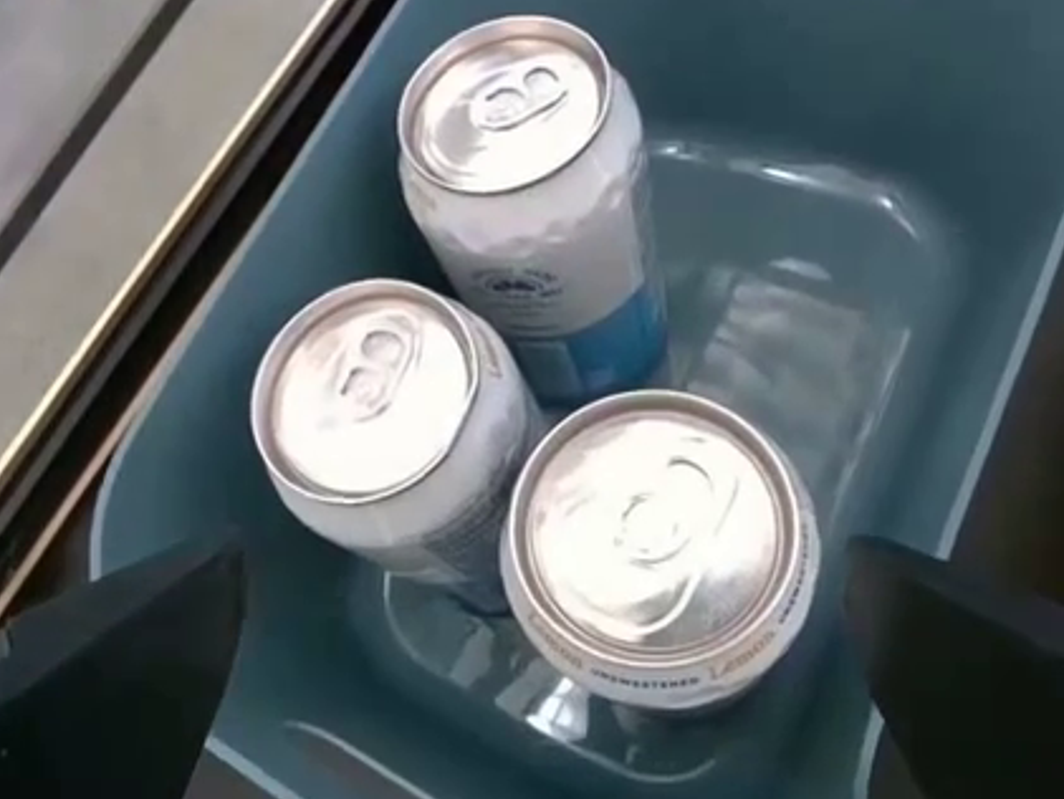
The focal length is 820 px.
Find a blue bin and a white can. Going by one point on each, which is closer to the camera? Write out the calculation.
Blue bin: pixel (888, 112), depth ~ 26.7 cm
White can: pixel (395, 410), depth ~ 18.1 cm
Comparison: 18.1 < 26.7
Answer: white can
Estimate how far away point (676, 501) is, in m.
0.158
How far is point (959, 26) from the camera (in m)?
0.222
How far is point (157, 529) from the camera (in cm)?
20.6
